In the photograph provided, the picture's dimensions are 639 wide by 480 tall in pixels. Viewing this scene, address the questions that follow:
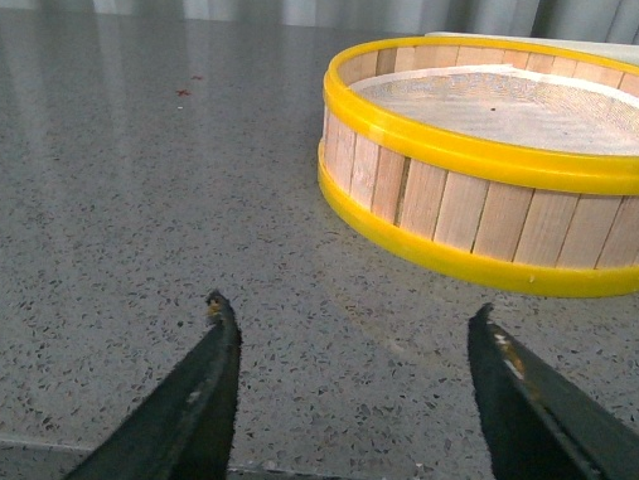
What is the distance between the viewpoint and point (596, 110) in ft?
1.151

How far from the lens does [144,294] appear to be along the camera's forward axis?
8.34 inches

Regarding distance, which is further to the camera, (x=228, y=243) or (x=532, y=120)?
(x=532, y=120)

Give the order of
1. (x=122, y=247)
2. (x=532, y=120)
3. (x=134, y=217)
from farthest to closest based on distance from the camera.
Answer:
1. (x=532, y=120)
2. (x=134, y=217)
3. (x=122, y=247)

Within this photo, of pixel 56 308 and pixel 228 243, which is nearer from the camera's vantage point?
pixel 56 308

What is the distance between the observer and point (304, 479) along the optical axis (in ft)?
0.495

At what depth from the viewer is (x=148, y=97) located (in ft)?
1.397

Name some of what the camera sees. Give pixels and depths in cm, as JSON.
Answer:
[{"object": "steamer basket", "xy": [507, 219], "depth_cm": 21.2}]

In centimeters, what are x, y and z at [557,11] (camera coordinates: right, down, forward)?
(34.0, -32.6, 71.6)

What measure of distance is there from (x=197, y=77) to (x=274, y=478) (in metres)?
0.415

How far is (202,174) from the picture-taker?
0.307 metres

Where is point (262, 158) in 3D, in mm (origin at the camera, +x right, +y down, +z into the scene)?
(-38, -55, 333)

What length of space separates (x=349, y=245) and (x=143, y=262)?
0.325 ft

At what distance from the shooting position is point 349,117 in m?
0.240

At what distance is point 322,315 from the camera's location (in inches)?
8.19

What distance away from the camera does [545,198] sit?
203mm

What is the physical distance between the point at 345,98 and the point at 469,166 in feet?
0.238

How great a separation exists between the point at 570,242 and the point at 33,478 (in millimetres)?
217
